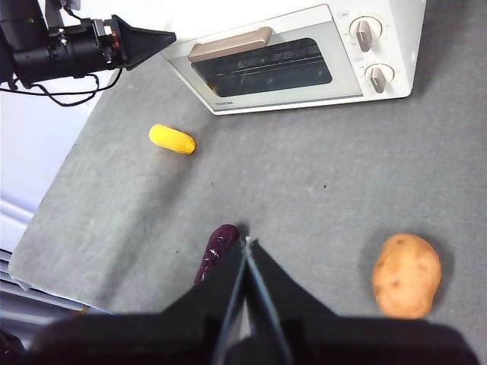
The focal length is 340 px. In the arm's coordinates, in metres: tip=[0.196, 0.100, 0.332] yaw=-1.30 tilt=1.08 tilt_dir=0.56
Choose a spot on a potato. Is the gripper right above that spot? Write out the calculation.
Potato: pixel (406, 275)
Going straight down, the gripper lands: below the image
Gap right in the image ≈ 0.045 m
Gap up in the image ≈ 0.073 m
Image right, in the arm's axes = (cos(yaw), sin(yaw)) = (cos(-1.30), sin(-1.30)) = (0.267, -0.964)
Image up, in the arm's axes = (-sin(yaw), cos(yaw)) = (0.964, 0.267)
Move = gap right × image right + gap up × image up = 0.045 × (0.267, -0.964) + 0.073 × (0.964, 0.267) = (0.082, -0.024) m
New position = tip + move = (0.196, 0.100) + (0.082, -0.024) = (0.278, 0.076) m
Length of the move = √(0.082² + (-0.024)²) = 0.085 m
Lined up (within 0.02 m)? 0.085 ≥ 0.02, so no
